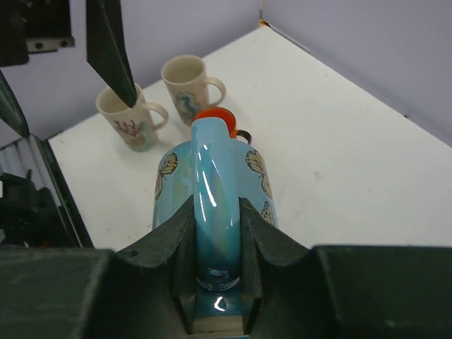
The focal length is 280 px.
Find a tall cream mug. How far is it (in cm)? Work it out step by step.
Pixel: (132, 123)
Edges: (106, 88), (158, 139)
Size in pixels = √((158 − 106)² + (139 − 88)²) = 73 px
Actual size ≈ 15.1 cm
Distance = focal length × actual size ÷ size in pixels = 280 × 15.1 ÷ 73 = 57.9 cm
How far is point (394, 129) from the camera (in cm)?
60.2
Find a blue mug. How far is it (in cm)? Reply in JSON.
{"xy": [215, 169], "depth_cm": 12.0}
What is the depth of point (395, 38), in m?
0.566
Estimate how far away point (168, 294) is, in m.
0.064
